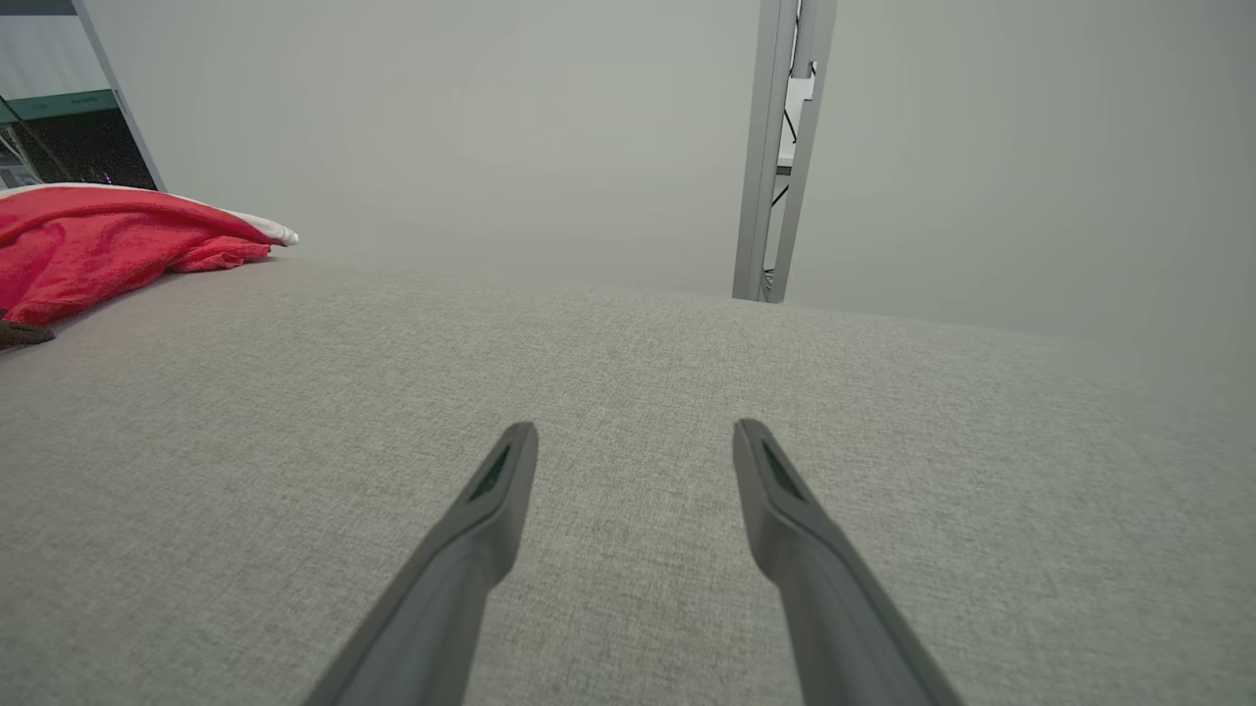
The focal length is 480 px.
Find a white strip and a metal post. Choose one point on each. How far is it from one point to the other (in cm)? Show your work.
White strip: at (271, 233), depth ≈ 46.8 cm
Metal post: at (768, 147), depth ≈ 51.4 cm
Offset across the image ≈ 51.2 cm
Depth offset = 51.4 - 46.8 = 4.6 cm
Total distance = √(offset across the image² + depth offset²) = √(51.2² + 4.6²) = 51.4 cm
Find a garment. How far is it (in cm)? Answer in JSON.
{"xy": [87, 244], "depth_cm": 32.3}
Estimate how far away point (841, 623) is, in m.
0.06
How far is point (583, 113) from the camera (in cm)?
54.3
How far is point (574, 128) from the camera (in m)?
0.55
